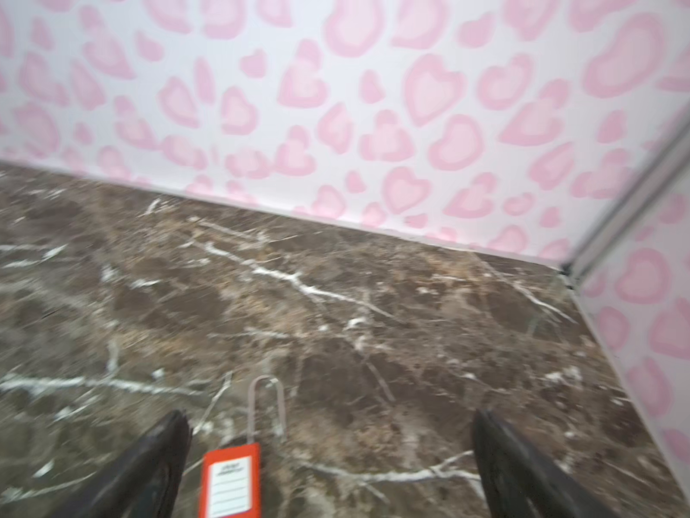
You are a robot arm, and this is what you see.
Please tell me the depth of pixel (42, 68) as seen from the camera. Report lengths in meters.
0.401 meters
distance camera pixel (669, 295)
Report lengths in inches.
14.7 inches
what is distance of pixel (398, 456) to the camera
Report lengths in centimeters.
24.8 centimeters
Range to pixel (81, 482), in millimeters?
201 millimeters
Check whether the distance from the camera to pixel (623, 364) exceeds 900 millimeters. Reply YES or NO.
NO
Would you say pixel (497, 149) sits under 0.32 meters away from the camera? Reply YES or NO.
NO
